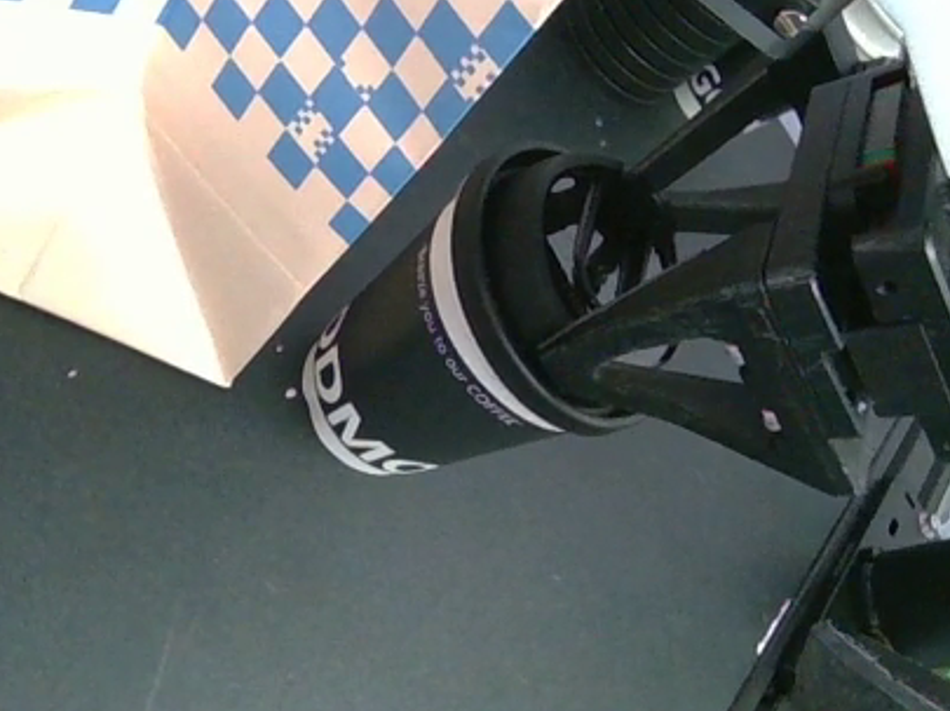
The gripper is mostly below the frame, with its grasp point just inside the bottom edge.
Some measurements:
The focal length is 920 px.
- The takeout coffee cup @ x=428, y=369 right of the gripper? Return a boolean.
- True
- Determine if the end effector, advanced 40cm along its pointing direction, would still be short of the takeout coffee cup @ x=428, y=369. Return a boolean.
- False
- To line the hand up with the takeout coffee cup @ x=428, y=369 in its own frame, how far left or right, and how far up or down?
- Right: 1.4cm, down: 4.7cm
